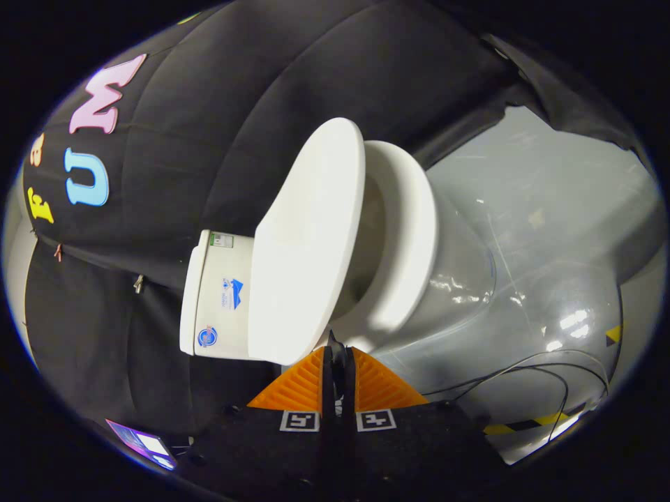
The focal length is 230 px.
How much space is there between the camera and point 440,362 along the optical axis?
0.513 metres

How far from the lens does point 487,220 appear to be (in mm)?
495

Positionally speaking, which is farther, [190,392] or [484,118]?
[190,392]

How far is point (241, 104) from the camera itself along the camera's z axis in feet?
1.440

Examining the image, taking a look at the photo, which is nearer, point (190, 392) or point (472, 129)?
point (472, 129)

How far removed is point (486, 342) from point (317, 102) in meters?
0.812

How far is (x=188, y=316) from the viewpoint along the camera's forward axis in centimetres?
45.4

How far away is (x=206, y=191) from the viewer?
69.0 cm

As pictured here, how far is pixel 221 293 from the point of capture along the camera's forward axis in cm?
50.7

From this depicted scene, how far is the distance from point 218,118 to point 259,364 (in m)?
1.400

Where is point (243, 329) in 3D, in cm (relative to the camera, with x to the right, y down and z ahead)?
(-22.2, 21.4, 48.9)

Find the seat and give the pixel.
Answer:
(406, 244)

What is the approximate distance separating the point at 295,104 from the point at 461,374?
0.917 metres

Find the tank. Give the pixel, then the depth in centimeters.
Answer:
(218, 296), 49.9 centimeters

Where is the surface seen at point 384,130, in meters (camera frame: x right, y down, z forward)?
(0.141, -0.405, 0.571)

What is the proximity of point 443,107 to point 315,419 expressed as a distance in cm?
76.5

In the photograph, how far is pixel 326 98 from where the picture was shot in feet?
1.516

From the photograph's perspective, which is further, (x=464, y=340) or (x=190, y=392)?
(x=190, y=392)

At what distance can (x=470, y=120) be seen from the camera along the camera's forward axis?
50.4 centimetres
